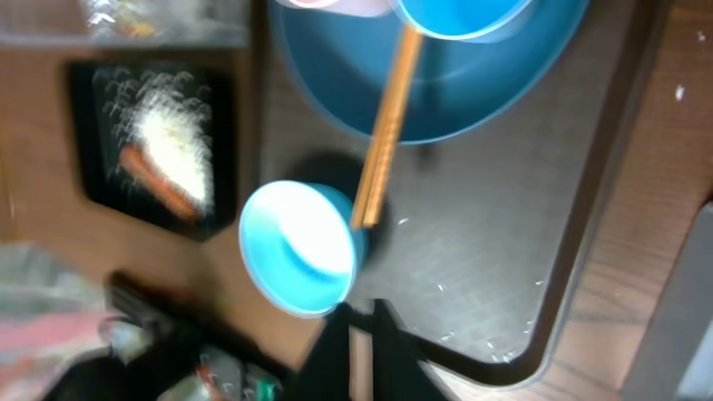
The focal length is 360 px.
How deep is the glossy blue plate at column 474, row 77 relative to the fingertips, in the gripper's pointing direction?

Around 19 cm forward.

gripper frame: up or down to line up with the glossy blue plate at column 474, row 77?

Shift up.

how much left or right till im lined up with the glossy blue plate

Probably 8 cm right.

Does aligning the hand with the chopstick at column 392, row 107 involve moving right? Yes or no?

yes

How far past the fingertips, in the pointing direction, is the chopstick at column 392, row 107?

Estimated 17 cm.

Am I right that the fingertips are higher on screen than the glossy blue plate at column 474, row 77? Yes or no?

No.

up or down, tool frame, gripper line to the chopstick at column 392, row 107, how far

Estimate: 3 cm up.

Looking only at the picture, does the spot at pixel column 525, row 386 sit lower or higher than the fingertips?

In the picture, the spot at pixel column 525, row 386 appears lower than the fingertips.

